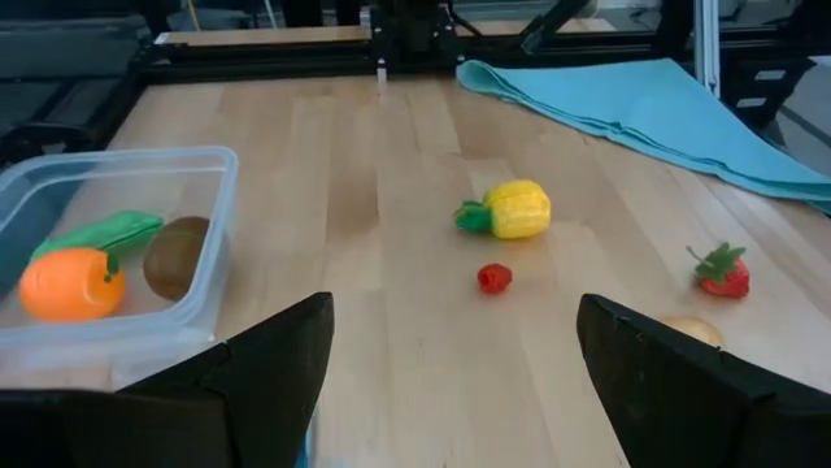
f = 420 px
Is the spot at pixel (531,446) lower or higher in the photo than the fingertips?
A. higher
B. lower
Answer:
B.
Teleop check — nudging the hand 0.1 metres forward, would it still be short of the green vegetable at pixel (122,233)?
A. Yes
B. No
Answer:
A.
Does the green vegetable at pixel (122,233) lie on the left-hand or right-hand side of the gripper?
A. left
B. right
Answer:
A.
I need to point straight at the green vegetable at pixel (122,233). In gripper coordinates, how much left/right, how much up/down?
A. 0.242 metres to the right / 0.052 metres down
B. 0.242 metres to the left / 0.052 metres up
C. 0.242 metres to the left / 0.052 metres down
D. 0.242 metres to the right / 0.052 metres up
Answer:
C.
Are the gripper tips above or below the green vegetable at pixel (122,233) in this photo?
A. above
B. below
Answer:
B.
